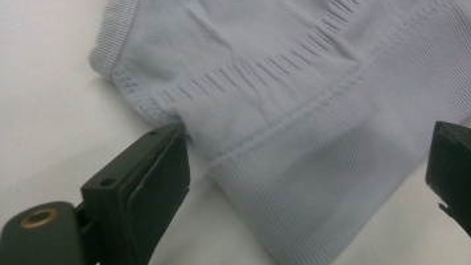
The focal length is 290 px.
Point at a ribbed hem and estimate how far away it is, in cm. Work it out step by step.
Location: (119, 9)
Opposite edges: (104, 14), (131, 22)
Apparent size = sqrt((131 - 104)^2 + (22 - 14)^2) = 28 px
Physical size: about 1.2 cm
Depth = focal length * physical size / apparent size = 290 * 1.2 / 28 = 12.4 cm
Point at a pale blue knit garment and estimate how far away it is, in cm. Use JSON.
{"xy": [309, 58], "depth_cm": 14.8}
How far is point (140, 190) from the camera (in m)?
0.07
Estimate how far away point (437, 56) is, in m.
0.18
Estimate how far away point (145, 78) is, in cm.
12.2
